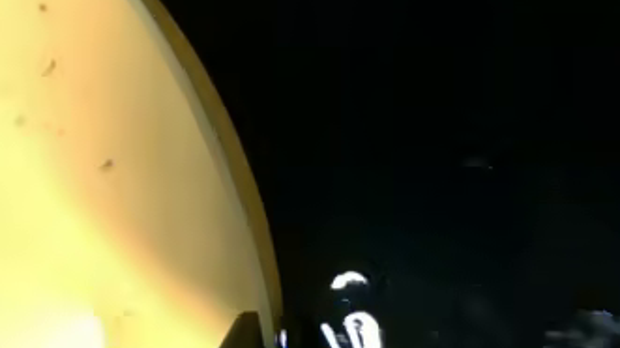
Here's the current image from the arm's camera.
(1) If I drew a straight line from the spot at x=499, y=328 to the spot at x=287, y=253, how long would it be, in cm? Format: JSON
Solution: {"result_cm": 4.8}
(2) Please tell me the depth of the spot at x=499, y=328 as seen from the camera. Measure in cm. Format: JSON
Solution: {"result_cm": 13.6}
(3) Find the real distance, not the image one, between the spot at x=562, y=214 and the spot at x=542, y=302. Measure in cm. Format: JSON
Solution: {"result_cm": 2.0}
(4) Looking at this photo, what's the depth of the spot at x=579, y=255, in cm? Format: JSON
Solution: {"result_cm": 12.9}
(5) Estimate the distance from the camera to the spot at x=551, y=320. Measure in cm. Format: JSON
Solution: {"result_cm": 13.3}
(6) Find the distance between the spot at x=287, y=253 and the camera. Measure in cm. Format: JSON
Solution: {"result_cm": 13.9}
(7) Camera-to-spot at x=542, y=302 range, in cm? Format: JSON
Solution: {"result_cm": 13.3}
(8) Can you tell how far the spot at x=562, y=214 is from the camera, in cm? Format: JSON
Solution: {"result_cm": 12.8}
